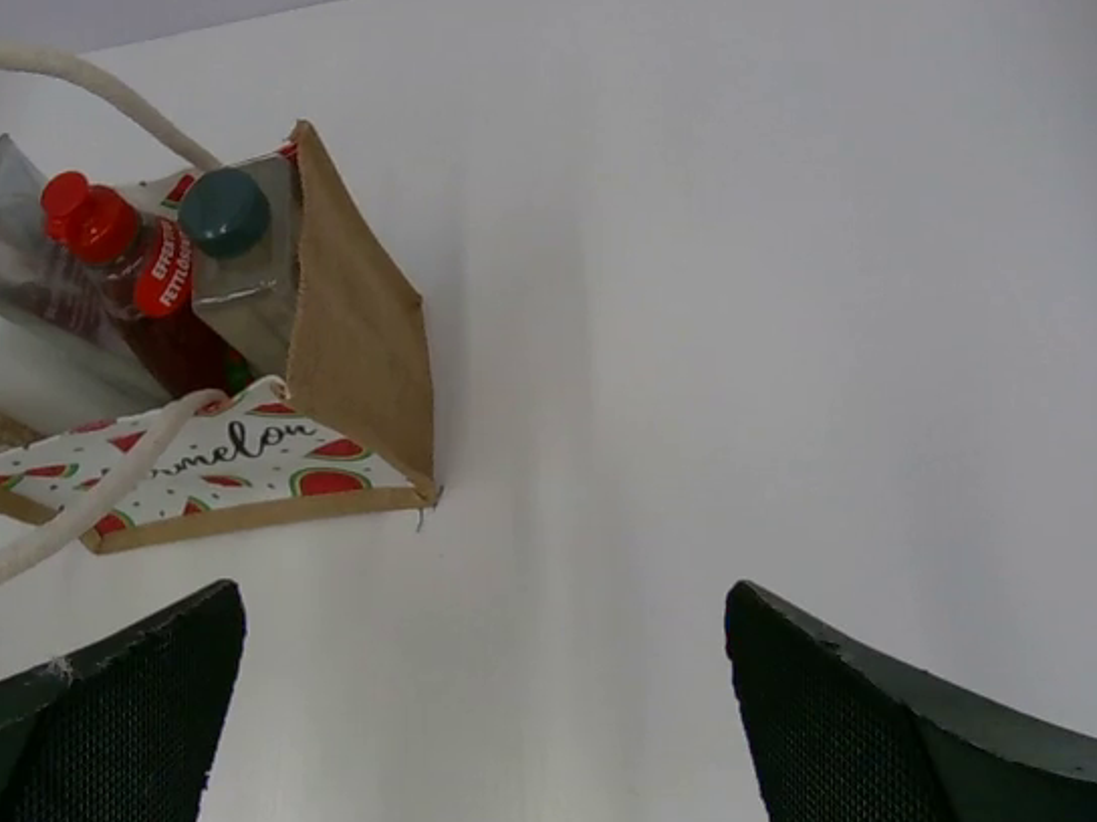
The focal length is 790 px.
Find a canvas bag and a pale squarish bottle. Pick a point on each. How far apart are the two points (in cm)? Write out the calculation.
Canvas bag: at (359, 383), depth ≈ 36.3 cm
Pale squarish bottle: at (238, 216), depth ≈ 30.7 cm
Offset across the image ≈ 6.9 cm
Depth offset = 36.3 − 30.7 = 5.6 cm
Total distance = √(offset across the image² + depth offset²) = √(6.9² + 5.6²) = 8.9 cm
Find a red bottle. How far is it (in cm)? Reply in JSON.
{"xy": [134, 252], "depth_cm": 31.3}
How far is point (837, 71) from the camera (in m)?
0.473
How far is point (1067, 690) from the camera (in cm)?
34.6
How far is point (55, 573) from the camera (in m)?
0.482
